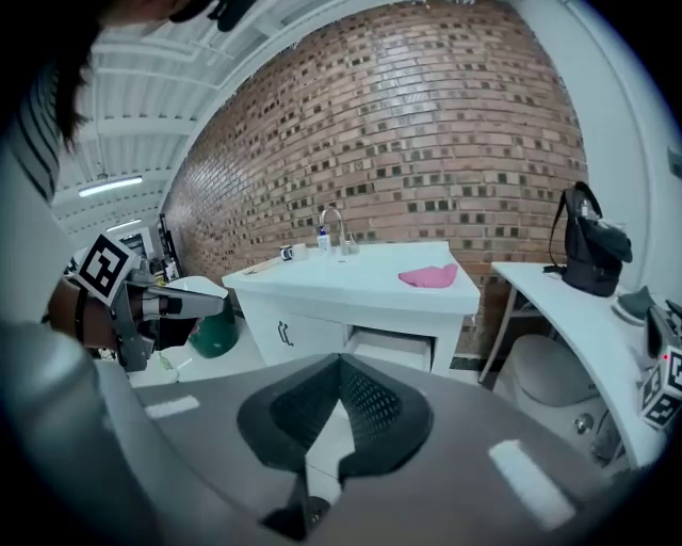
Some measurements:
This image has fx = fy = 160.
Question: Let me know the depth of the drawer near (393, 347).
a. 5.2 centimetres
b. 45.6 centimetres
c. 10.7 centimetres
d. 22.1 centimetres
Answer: b. 45.6 centimetres

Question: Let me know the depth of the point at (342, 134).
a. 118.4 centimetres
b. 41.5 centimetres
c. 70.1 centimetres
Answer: c. 70.1 centimetres

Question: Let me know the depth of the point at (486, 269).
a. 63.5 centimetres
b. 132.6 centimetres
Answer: a. 63.5 centimetres

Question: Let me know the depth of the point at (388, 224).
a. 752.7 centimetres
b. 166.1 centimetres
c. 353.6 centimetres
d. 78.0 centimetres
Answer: d. 78.0 centimetres

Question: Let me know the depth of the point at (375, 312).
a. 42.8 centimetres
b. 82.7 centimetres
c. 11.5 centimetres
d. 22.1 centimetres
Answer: a. 42.8 centimetres

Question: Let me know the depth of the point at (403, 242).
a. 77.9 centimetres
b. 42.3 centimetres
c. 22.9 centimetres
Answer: a. 77.9 centimetres

